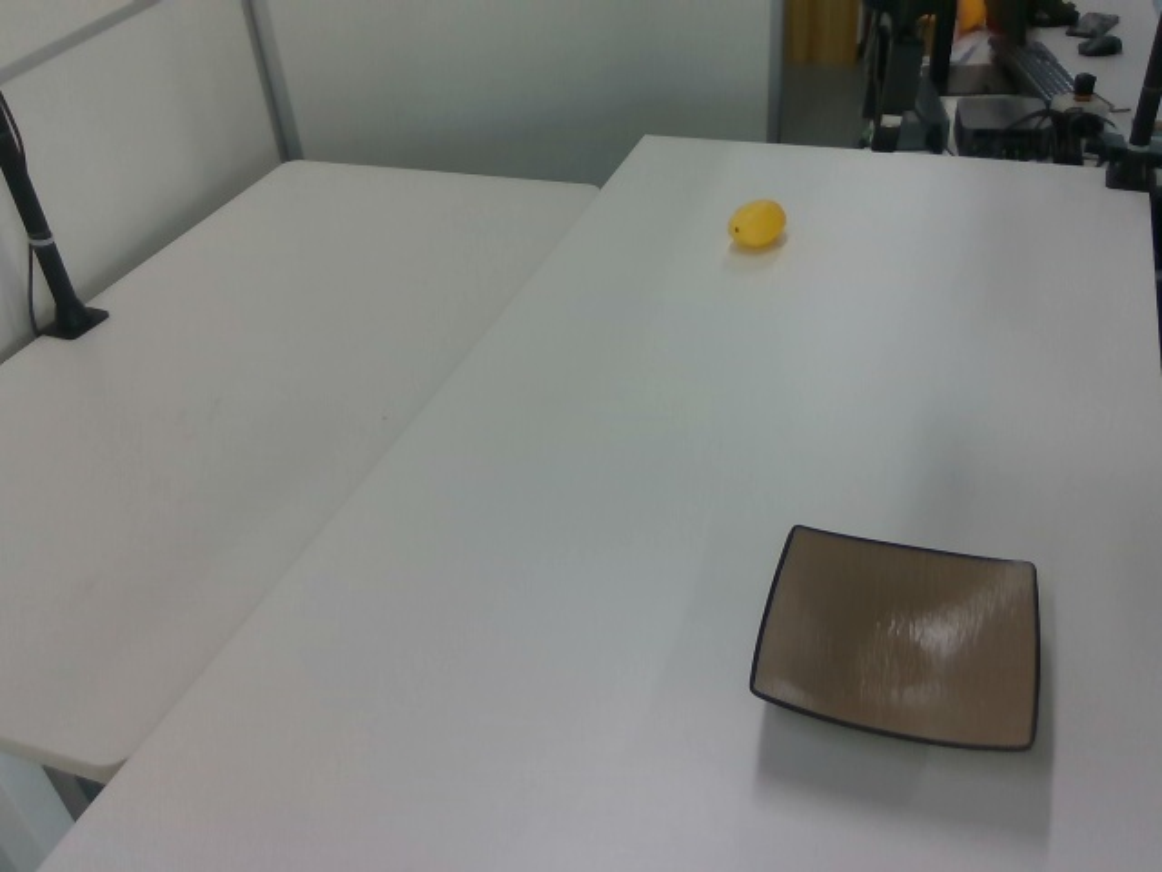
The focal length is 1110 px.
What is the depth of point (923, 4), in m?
0.94
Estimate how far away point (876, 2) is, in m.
0.95
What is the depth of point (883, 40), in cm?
97.3
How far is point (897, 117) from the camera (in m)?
0.97
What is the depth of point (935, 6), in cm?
94.3
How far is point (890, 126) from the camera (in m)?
0.98
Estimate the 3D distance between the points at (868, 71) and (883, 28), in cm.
6.3
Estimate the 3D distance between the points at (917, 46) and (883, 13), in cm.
4.6
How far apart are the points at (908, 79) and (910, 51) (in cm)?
2.2
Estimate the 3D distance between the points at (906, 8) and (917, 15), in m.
0.01
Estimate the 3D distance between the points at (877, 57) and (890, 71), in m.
0.04
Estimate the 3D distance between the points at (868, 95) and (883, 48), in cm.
9.2
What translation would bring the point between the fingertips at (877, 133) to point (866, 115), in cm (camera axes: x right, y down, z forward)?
-0.1, -2.7, 3.5
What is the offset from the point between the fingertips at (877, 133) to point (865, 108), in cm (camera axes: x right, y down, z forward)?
-0.4, -3.3, 3.1
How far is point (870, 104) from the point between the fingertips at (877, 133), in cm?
4.6
